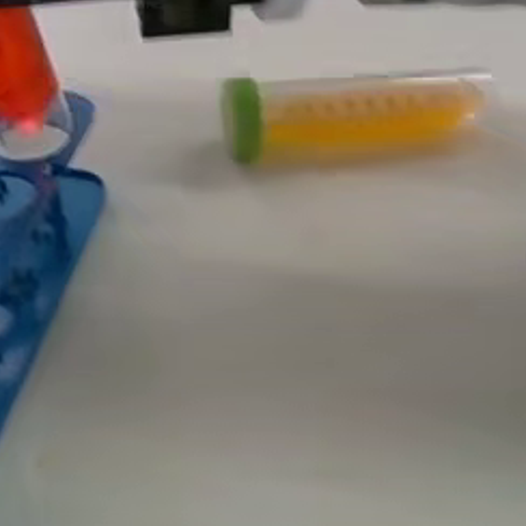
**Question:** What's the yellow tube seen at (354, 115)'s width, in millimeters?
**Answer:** 38 millimeters

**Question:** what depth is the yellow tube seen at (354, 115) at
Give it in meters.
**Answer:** 0.373 meters

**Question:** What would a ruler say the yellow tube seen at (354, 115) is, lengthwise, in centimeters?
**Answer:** 11.3 centimeters

